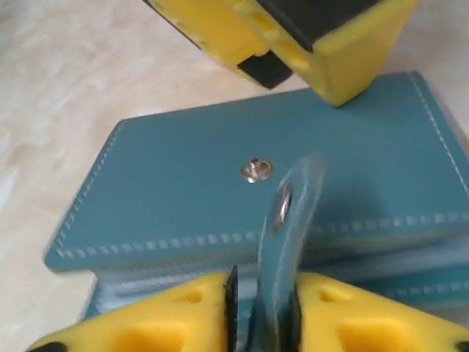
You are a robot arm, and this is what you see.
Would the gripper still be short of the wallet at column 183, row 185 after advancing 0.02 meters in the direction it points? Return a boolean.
true
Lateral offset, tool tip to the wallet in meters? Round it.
0.02 meters left
